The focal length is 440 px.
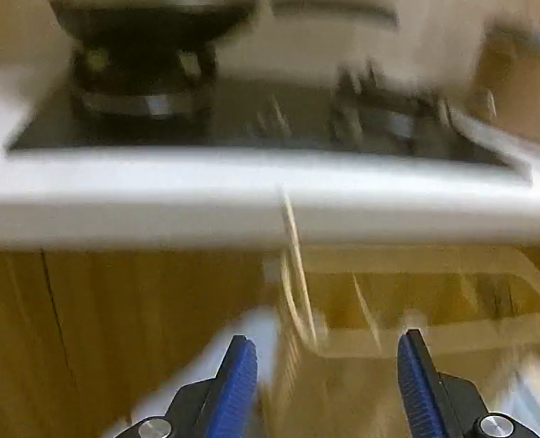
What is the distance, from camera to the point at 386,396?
249 millimetres

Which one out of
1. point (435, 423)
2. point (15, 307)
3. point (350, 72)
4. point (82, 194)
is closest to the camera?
point (435, 423)

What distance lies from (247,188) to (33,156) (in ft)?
0.743

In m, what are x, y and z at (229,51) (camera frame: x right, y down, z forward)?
(-0.095, -0.359, 0.891)

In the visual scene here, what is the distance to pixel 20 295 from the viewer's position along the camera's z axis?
1.314 ft

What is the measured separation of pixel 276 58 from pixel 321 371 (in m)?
0.821

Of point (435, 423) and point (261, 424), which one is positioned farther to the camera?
point (261, 424)

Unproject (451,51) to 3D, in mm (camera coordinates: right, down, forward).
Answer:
(454, -440, 999)

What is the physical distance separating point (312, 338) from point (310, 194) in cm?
22.3

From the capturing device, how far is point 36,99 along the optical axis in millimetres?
557

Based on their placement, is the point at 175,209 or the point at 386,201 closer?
the point at 175,209

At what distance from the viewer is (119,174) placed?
0.392m

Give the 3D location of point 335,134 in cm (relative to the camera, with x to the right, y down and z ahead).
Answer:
(8.4, -11.1, 56.1)

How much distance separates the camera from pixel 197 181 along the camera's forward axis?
404mm

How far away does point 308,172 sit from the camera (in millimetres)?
458

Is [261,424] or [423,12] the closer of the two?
[261,424]

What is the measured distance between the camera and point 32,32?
2.466ft

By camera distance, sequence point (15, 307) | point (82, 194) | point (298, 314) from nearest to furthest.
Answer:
1. point (298, 314)
2. point (82, 194)
3. point (15, 307)

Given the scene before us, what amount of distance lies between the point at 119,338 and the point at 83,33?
38.1cm

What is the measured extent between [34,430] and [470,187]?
0.692 m

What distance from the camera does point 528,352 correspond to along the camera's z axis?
0.251 meters

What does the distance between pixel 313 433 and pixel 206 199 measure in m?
0.217

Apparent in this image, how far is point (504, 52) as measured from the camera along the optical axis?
29.46 inches
